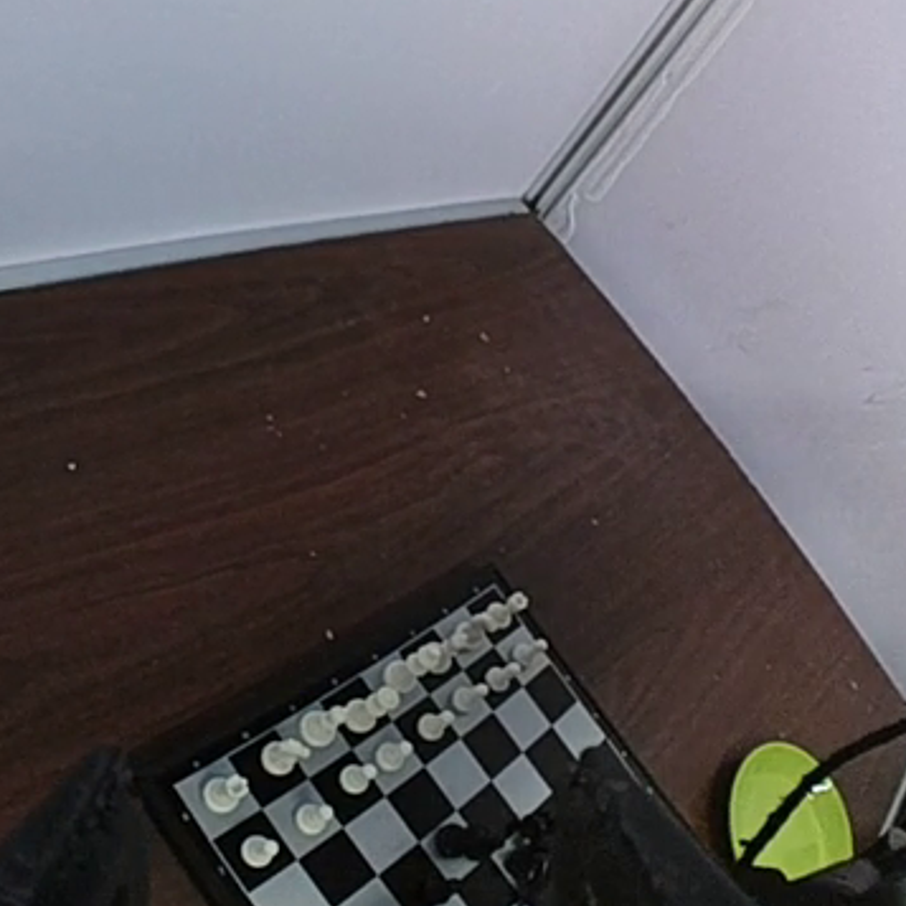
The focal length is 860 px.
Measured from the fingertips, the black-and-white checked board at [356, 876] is 13.8 in away.
